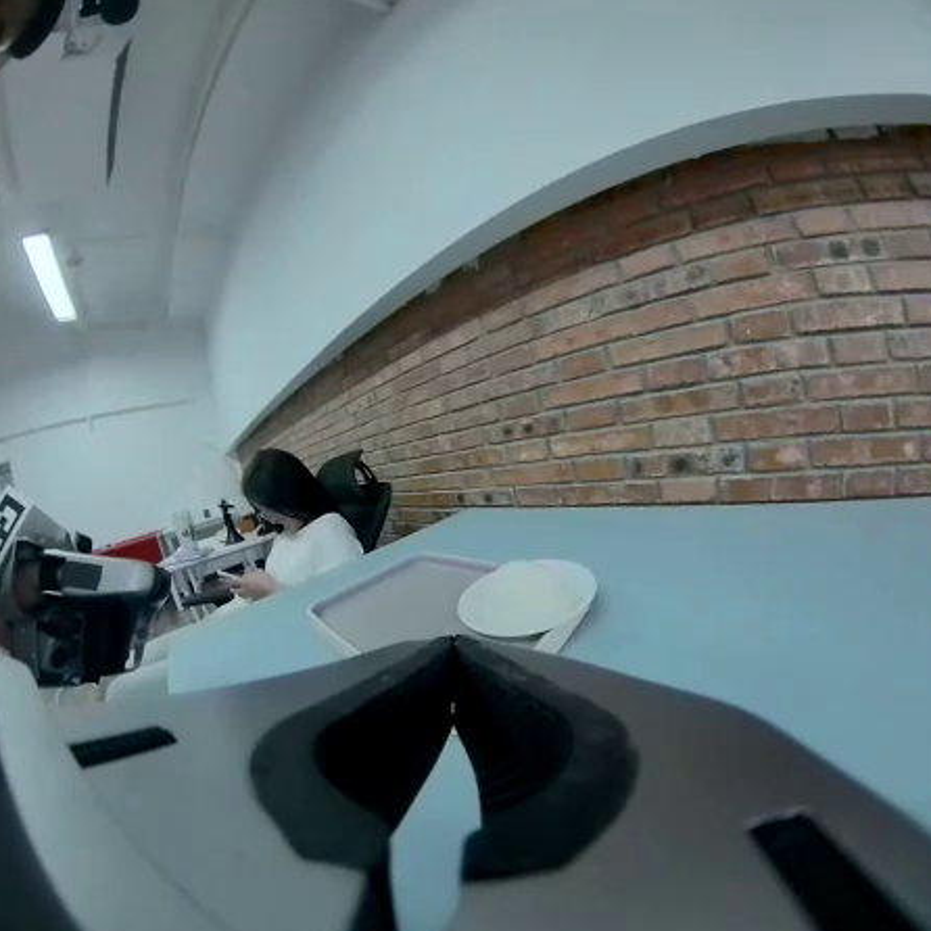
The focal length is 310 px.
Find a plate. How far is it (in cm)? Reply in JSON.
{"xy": [522, 606], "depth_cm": 33.7}
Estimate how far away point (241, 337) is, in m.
1.87
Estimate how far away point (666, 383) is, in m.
0.55
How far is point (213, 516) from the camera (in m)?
2.97
